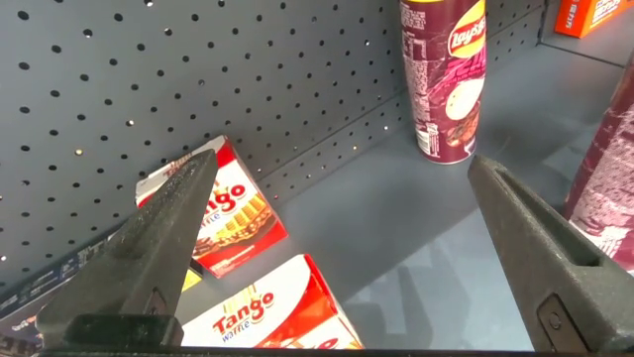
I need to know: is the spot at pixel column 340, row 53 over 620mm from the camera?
no

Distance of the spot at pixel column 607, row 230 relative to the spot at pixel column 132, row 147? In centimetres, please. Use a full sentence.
Going straight from the spot at pixel column 132, row 147 to the spot at pixel column 607, row 230 covers 37.8cm.

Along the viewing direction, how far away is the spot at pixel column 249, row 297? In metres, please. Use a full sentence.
The camera sees the spot at pixel column 249, row 297 at a depth of 0.193m.

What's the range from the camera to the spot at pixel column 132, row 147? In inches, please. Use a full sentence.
The z-distance from the camera to the spot at pixel column 132, row 147 is 11.7in.

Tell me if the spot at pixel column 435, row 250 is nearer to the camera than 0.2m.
no

